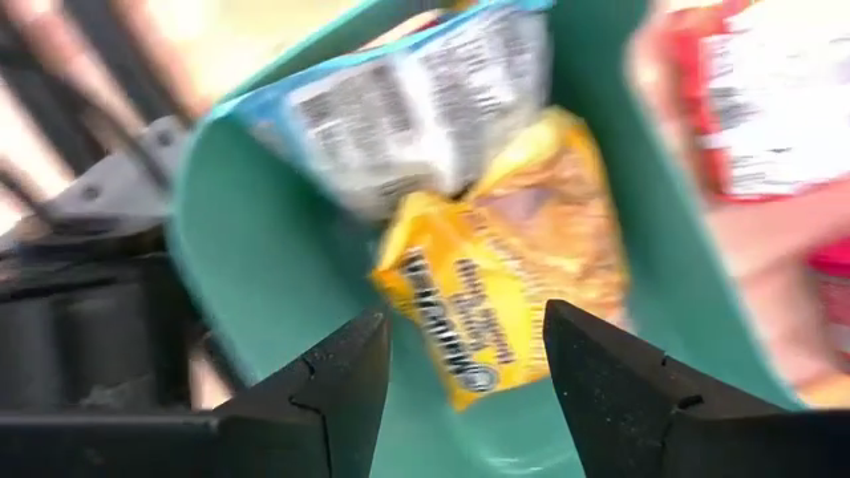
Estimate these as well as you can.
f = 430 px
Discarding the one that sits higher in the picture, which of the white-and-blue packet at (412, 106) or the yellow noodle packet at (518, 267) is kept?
The yellow noodle packet
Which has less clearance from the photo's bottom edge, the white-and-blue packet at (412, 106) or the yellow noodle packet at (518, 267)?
The yellow noodle packet
